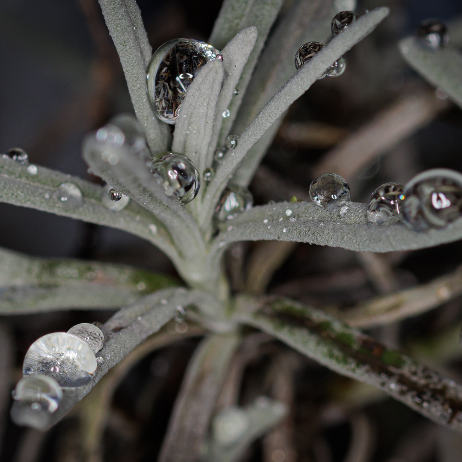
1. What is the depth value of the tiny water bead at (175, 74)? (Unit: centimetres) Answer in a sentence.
The tiny water bead at (175, 74) sits about 2.7 cm away.
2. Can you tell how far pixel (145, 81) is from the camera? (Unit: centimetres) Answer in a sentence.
The depth is 2.8 cm.
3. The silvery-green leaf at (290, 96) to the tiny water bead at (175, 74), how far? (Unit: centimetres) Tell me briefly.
Looks like 0.6 cm.
